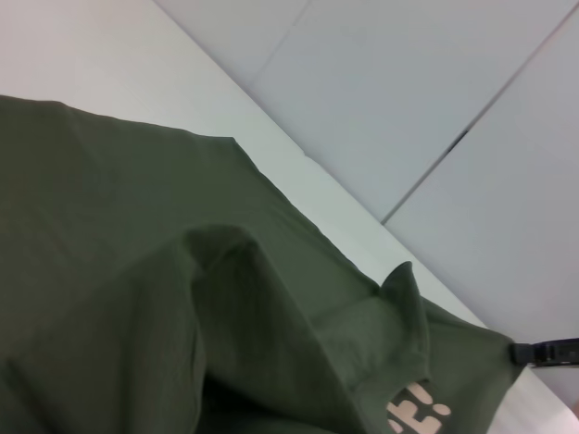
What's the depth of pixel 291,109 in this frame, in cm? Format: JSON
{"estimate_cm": 105.4}

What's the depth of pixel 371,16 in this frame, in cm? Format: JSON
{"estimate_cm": 98.1}

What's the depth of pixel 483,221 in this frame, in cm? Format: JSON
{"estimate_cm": 88.5}

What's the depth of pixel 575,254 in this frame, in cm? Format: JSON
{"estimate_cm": 82.4}

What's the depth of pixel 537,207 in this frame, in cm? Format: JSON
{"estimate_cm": 84.8}

